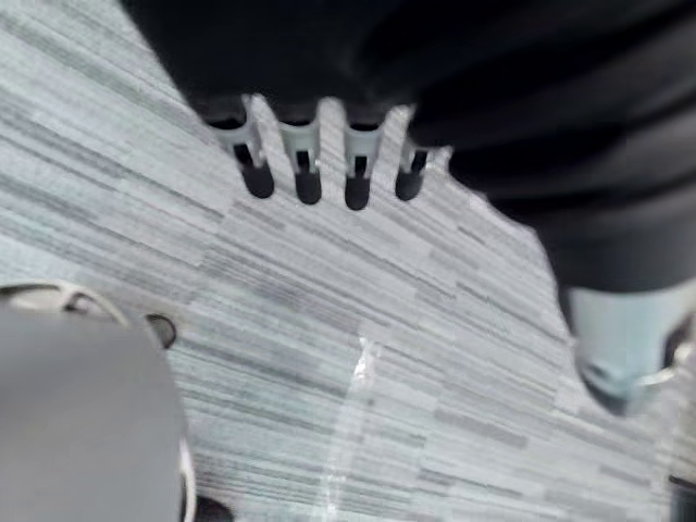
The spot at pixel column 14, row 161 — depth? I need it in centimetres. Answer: 44.8
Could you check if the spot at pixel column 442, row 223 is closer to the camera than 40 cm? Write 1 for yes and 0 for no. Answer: 0
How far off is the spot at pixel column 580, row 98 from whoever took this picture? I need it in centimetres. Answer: 6.6
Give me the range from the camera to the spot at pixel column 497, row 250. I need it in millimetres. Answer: 775
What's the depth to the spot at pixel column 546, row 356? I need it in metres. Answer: 0.813
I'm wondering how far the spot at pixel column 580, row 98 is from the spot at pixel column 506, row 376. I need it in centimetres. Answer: 81.0
